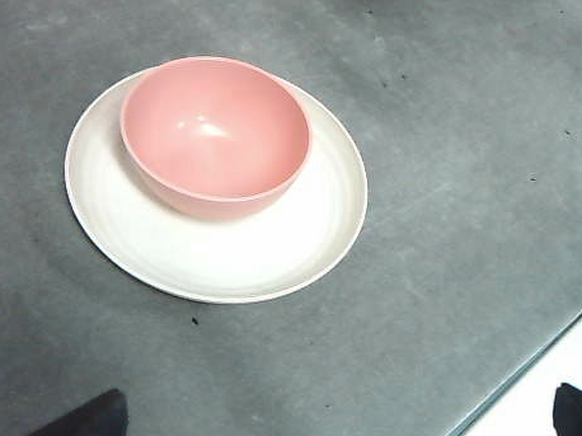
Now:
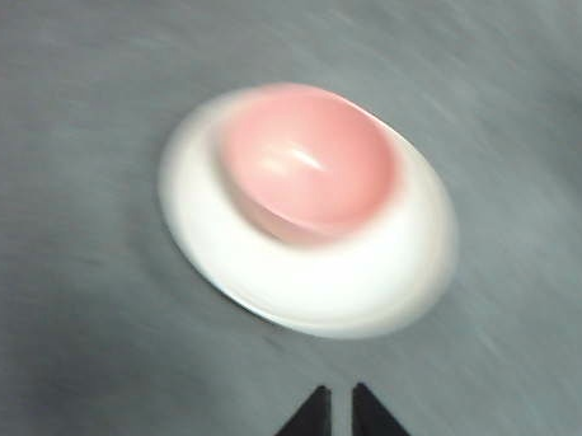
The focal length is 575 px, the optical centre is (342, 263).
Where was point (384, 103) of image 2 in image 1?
[288, 62]
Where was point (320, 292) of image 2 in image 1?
[241, 264]
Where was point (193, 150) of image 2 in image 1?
[87, 134]
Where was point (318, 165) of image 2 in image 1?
[222, 133]
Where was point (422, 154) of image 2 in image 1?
[333, 110]
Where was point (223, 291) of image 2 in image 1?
[136, 276]
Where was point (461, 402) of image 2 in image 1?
[394, 352]
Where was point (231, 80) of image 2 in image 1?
[123, 55]
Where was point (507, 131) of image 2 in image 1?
[417, 77]
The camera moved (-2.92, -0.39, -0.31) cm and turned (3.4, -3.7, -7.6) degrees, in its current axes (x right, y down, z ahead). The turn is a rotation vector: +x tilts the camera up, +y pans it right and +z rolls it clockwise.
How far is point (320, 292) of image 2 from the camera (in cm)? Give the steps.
Match in image 1: (241, 264)
Lens distortion: small
Corrected for the turn = (241, 264) rotated by (-3.4, 3.7, 7.6) degrees = (277, 287)
Disparity in x = 277 - 320 = -43 px
Pixels from centre = 277 - 342 = -65 px
Depth = (focal length * move right - pixels from centre * move ahead) / disparity = (575 * (-2.92) - (-65) * (-0.31)) / (-43) = (-1679 - 20.15) / (-43) = -1699.15 / (-43) = 39.5 cm
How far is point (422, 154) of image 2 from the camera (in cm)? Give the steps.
Match in image 1: (333, 110)
Lens distortion: small
Corrected for the turn = (333, 110) rotated by (-3.4, 3.7, 7.6) degrees = (388, 148)
Disparity in x = 388 - 422 = -34 px
Pixels from centre = 388 - 342 = 46 px
Depth = (focal length * move right - pixels from centre * move ahead) / disparity = (575 * (-2.92) - 46 * (-0.31)) / (-34) = (-1679 - (-14.26)) / (-34) = -1664.74 / (-34) = 49.0 cm
